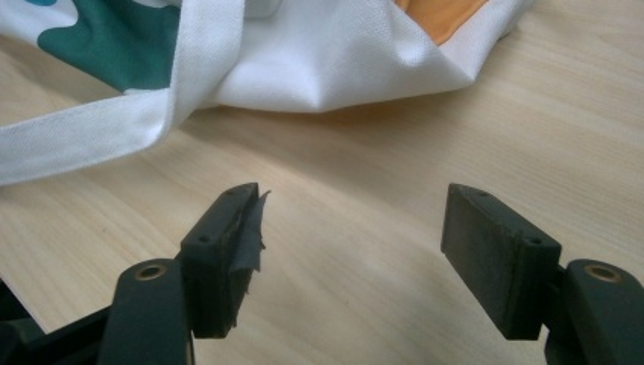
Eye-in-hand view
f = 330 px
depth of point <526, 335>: 0.071 m
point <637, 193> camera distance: 0.127 m
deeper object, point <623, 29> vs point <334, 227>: point <623, 29>
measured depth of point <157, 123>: 0.171 m
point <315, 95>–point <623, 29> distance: 0.166 m
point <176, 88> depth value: 0.154 m
